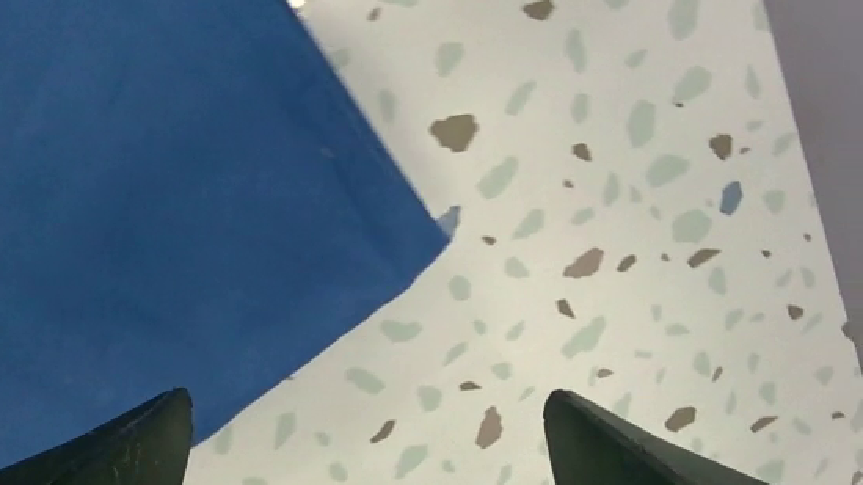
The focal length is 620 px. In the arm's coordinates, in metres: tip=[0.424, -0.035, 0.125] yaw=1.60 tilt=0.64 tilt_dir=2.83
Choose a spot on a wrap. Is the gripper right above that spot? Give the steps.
Wrap: at (65, 153)
Where the gripper would land: (308, 308)
Gap right in the image ≈ -0.081 m
Gap up in the image ≈ 0.059 m
Image right, in the arm's axes = (cos(yaw), sin(yaw)) = (cos(1.60), sin(1.60)) = (-0.029, 1.000)
Image up, in the arm's axes = (-sin(yaw), cos(yaw)) = (-1.000, -0.029)
Move = gap right × image right + gap up × image up = -0.081 × (-0.029, 1.000) + 0.059 × (-1.000, -0.029) = (-0.057, -0.083) m
Goal = tip + move = (0.424, -0.035) + (-0.057, -0.083) = (0.367, -0.118) m
Length of the move = √((-0.057)² + (-0.083)²) = 0.101 m
Lined up (within 0.02 m)? 0.101 ≥ 0.02, so no
